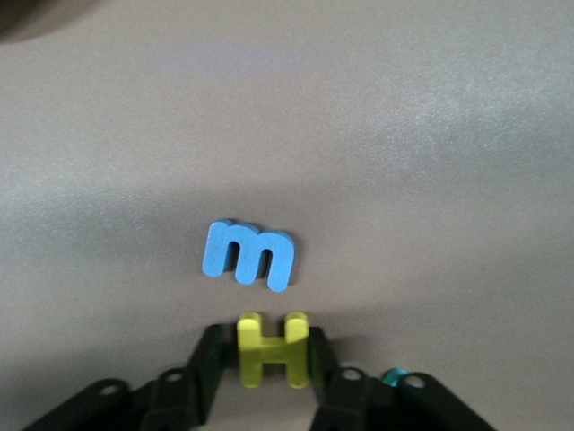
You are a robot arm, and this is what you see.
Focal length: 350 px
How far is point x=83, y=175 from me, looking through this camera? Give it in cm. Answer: 14.9
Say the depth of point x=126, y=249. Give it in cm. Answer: 15.3
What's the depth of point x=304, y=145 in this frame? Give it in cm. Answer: 14.4
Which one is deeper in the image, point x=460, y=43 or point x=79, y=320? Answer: point x=79, y=320
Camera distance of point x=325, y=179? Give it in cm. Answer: 14.5
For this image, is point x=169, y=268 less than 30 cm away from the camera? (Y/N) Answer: Y
